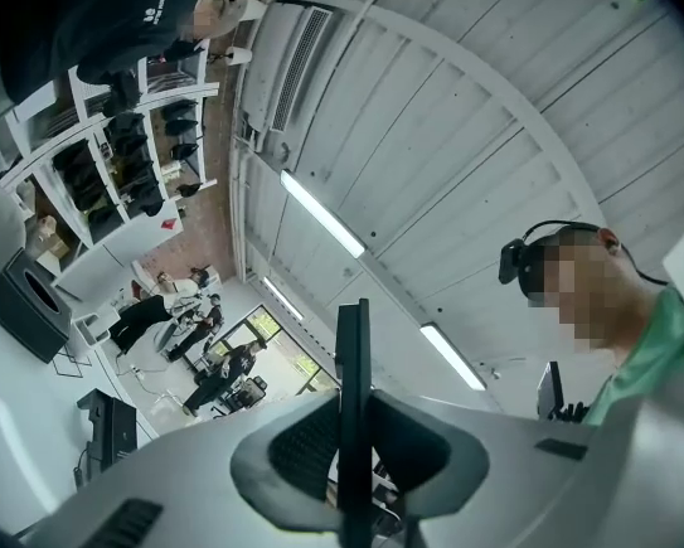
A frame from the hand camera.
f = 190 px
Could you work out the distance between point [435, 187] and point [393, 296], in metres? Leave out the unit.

1.250

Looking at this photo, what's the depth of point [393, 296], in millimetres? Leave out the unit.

2160

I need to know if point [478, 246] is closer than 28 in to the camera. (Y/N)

N

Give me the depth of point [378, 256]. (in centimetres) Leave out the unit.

232.0

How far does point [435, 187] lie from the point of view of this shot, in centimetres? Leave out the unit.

150.3

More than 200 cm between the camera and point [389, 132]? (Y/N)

N

